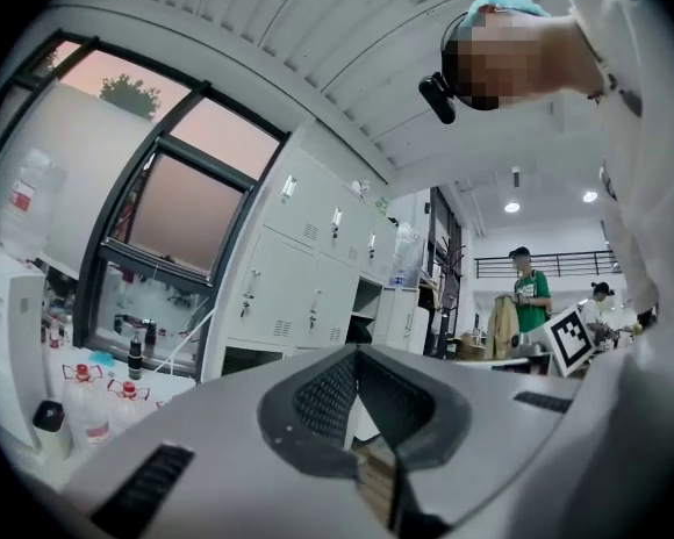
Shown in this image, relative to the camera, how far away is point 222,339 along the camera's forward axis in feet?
1.845

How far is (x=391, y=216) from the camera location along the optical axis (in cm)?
200.0

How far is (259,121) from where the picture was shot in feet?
4.081

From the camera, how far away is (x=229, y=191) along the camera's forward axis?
1.194 metres

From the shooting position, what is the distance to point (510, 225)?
440.5 centimetres

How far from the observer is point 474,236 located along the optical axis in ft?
17.424

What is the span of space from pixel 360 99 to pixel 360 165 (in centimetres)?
65.8

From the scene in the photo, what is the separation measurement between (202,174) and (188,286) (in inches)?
32.39

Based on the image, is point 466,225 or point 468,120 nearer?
point 468,120

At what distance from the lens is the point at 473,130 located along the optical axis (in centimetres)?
105.6

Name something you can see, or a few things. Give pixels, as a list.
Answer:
- dark-framed window [170, 214]

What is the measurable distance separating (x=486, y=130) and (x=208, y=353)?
8.613 ft

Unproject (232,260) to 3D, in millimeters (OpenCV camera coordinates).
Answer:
(-567, -43, 887)

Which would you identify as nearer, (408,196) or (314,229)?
(314,229)

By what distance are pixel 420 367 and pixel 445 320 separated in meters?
1.649

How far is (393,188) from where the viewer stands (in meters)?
1.913

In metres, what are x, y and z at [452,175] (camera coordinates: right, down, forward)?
(1.154, -0.940, 1.406)

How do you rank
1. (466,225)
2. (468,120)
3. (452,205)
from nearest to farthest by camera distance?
1. (468,120)
2. (452,205)
3. (466,225)
